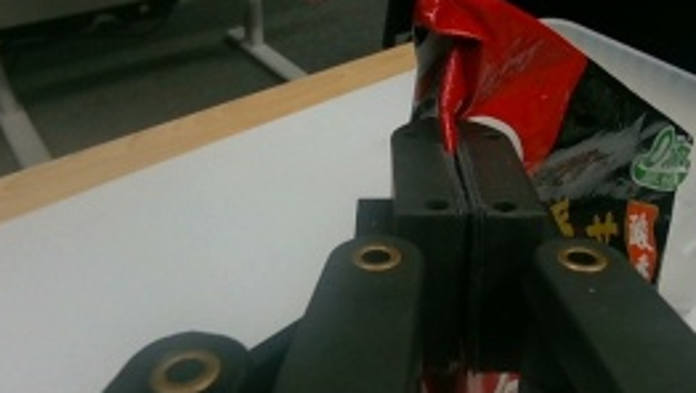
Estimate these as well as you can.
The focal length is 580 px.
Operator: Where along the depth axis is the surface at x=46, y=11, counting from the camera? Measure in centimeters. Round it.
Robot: The camera is 156 cm from the surface at x=46, y=11.
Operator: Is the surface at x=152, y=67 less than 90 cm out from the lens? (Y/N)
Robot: N.
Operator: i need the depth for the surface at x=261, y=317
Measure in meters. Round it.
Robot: 0.34 m, roughly.
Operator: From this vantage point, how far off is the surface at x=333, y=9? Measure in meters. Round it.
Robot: That's 2.36 m.
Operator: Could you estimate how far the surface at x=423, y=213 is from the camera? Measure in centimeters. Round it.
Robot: 8 cm.
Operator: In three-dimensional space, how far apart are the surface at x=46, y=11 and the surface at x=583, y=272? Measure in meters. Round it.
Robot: The distance is about 1.76 m.
